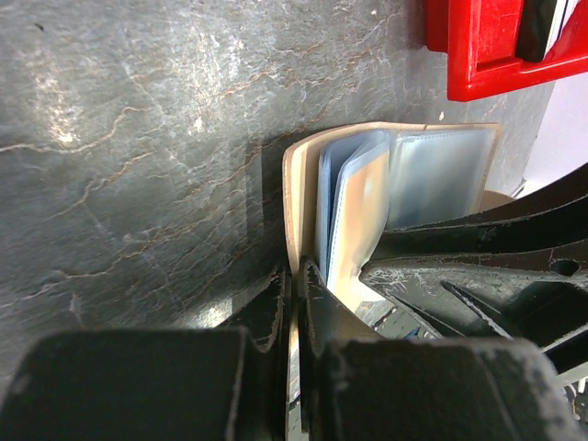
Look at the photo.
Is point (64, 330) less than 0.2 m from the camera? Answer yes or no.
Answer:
yes
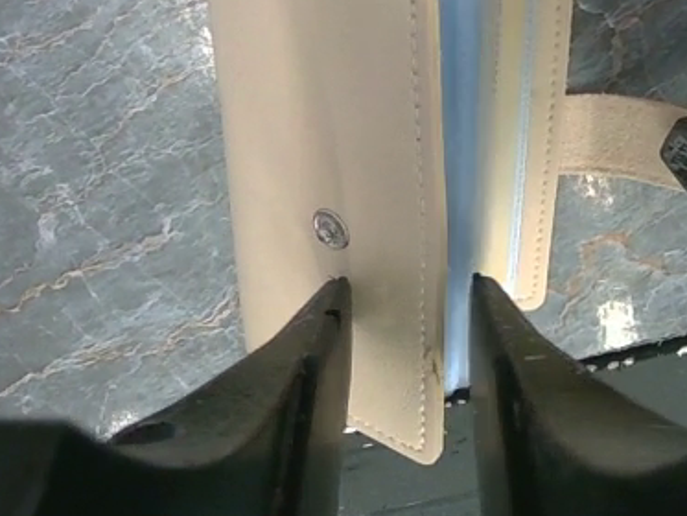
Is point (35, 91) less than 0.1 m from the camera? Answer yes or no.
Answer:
no
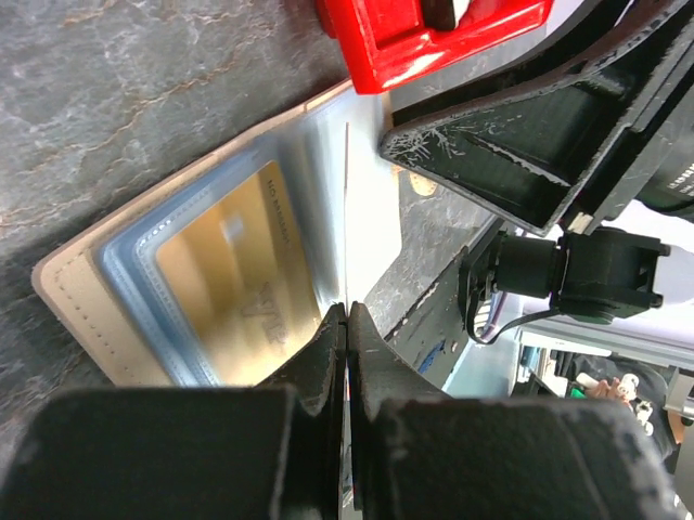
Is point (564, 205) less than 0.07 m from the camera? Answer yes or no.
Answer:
no
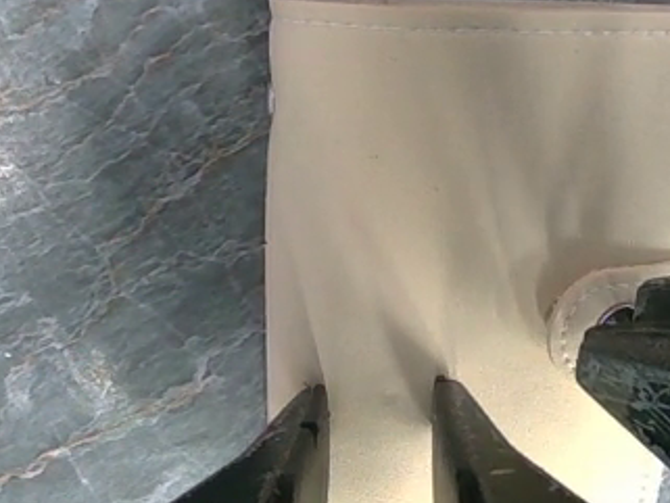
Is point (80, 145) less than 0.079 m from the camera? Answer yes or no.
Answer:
no
